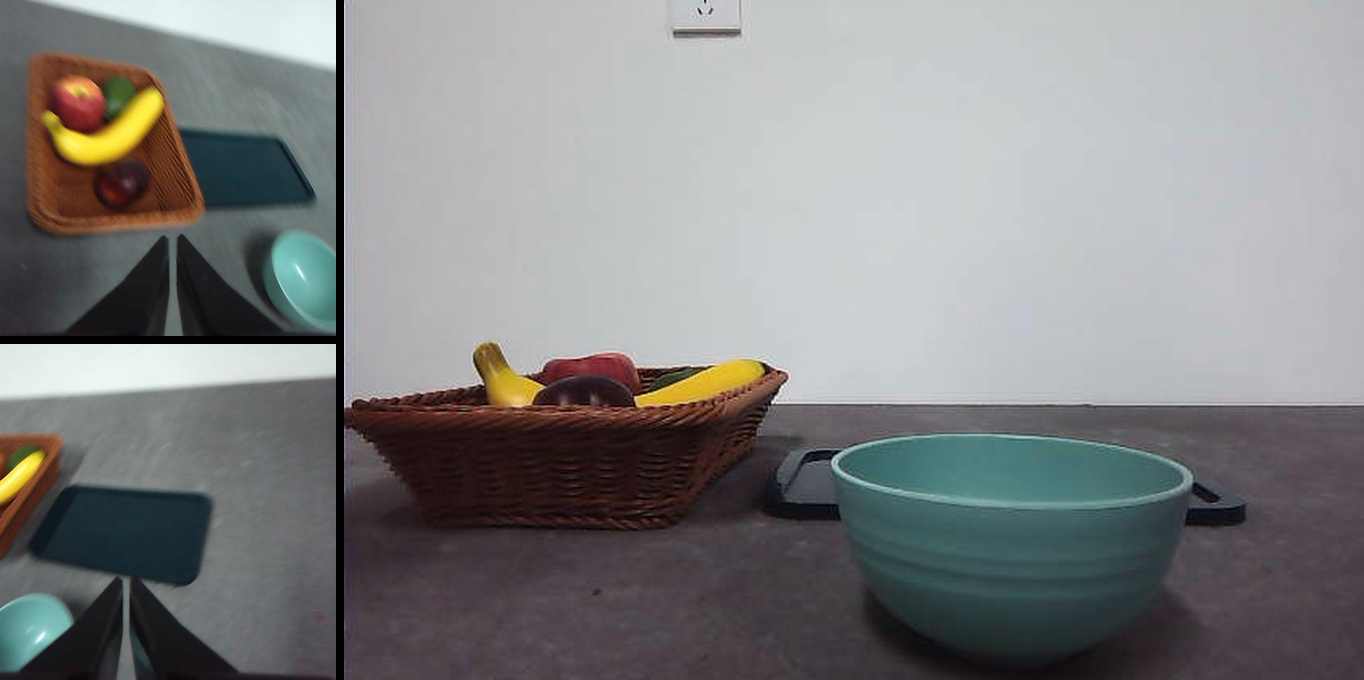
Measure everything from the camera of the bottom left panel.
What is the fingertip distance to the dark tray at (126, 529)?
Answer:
About 35.8 centimeters.
